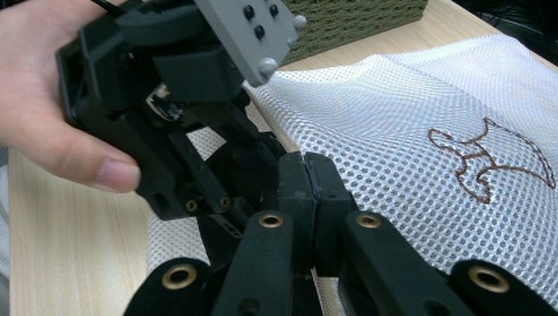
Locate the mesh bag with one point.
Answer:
(409,119)

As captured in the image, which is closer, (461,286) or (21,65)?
(461,286)

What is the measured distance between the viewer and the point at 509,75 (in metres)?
0.324

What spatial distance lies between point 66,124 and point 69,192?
0.198m

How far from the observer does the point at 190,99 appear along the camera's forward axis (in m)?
0.091

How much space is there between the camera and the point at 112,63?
87mm

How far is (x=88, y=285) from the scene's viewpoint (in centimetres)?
21.1

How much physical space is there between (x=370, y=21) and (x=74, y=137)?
0.364 m

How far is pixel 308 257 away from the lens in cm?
10.1

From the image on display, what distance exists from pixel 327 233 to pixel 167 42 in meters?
0.078

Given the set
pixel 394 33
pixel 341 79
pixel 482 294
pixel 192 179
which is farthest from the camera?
pixel 394 33

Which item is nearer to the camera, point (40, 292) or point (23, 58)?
point (23, 58)

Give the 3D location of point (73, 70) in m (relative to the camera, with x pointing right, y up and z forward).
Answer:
(-0.069, 0.029, 0.096)

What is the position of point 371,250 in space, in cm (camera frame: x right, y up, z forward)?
(2.5, -2.5, 7.5)

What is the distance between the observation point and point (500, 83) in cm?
31.9

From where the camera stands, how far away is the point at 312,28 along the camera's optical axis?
1.057 ft

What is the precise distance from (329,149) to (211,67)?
9.5cm

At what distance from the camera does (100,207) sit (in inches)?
9.62
